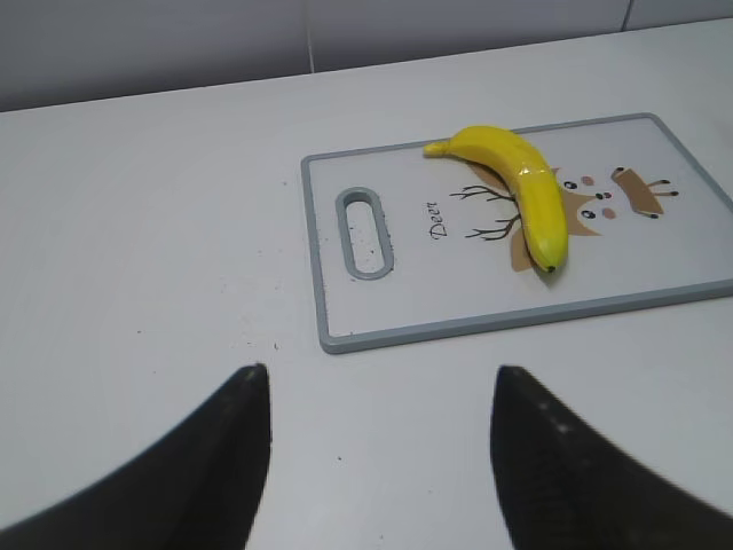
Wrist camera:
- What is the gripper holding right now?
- Nothing
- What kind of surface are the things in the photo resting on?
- They are on a plain white tabletop.
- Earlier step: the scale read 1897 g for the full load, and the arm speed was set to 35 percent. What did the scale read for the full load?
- 1897 g
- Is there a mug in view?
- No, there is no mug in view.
- Compute the depth of the board seen at [402, 297] in camera coordinates. [centimetres] Tell me briefly.
- Roughly 44.0 cm from the viewpoint.
